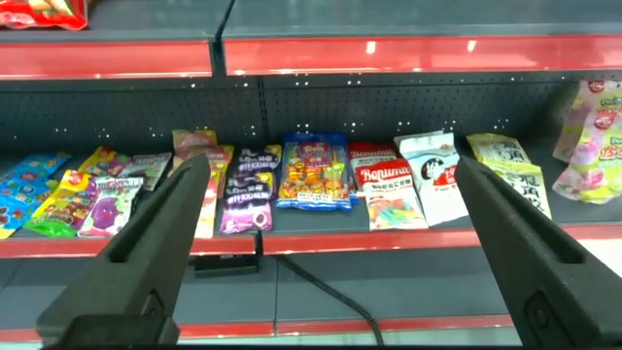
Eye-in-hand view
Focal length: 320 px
Question: At what distance from the camera does the spot at pixel (428,237) appear? Answer in m. Just the number.
Answer: 0.665

Question: Give me the range from the camera to the spot at pixel (432,30). Answer in m. Just the number.
Answer: 0.367

Question: Is the spot at pixel (295,232) less than 1.3 meters from the camera?
Answer: Yes

Question: Find the distance between the spot at pixel (190,177) and the camera. Answer in m. Just the number.
Answer: 0.110

Question: Estimate the camera's range to the spot at pixel (86,21). Answer in m. Just the number.
Answer: 0.387

